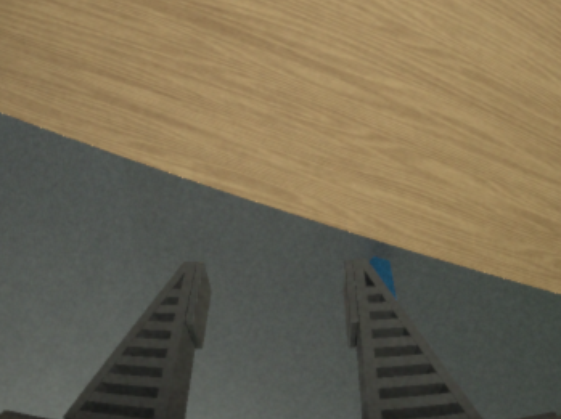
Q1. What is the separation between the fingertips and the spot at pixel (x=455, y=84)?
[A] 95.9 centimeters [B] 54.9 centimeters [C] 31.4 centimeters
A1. [C] 31.4 centimeters

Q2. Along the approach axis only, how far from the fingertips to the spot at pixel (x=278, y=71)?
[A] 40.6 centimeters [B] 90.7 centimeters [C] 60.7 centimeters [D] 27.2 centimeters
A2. [D] 27.2 centimeters

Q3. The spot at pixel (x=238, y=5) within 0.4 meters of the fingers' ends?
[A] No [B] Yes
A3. [B] Yes

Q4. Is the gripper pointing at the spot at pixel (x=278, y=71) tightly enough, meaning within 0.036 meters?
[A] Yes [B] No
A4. [B] No

